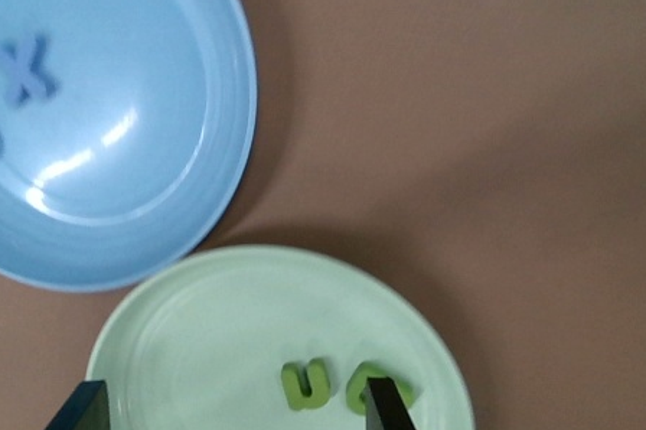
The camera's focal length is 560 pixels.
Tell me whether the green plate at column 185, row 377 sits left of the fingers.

Yes

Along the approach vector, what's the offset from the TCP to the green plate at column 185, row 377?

That'd be 13.6 centimeters.

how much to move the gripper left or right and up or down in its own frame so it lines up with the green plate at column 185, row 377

Shift 3.7 centimeters left and 5.7 centimeters down.

